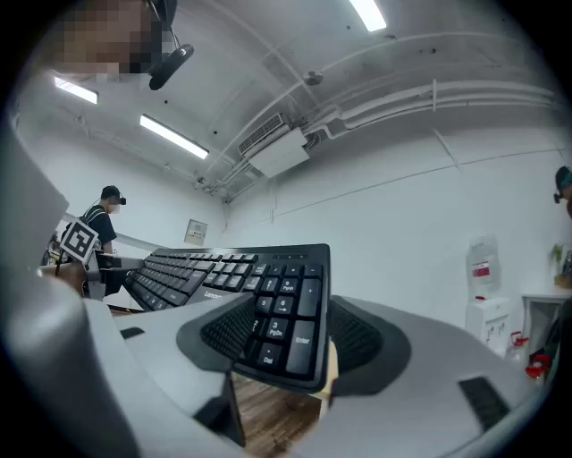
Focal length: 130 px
Estimate depth: the surface at (270, 143). Answer in m. Reply in plain English. -> From the lens, the surface at (270, 143) is about 1.69 m away.
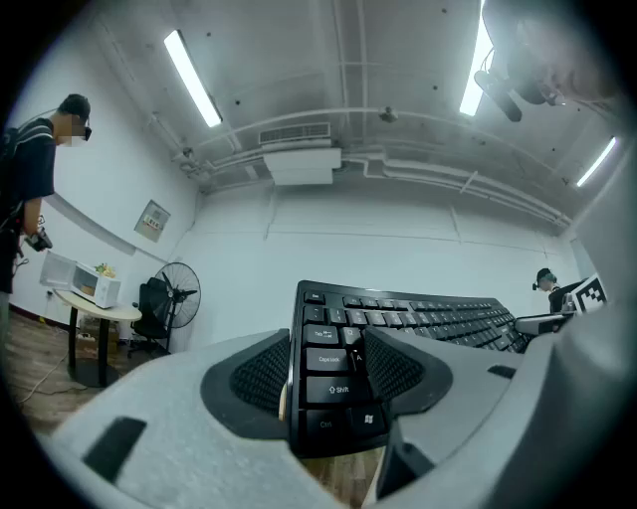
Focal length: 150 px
Estimate depth: the surface at (269, 263). Answer in m. Reply in plain English. -> From the lens, the surface at (269, 263) is about 1.73 m away.
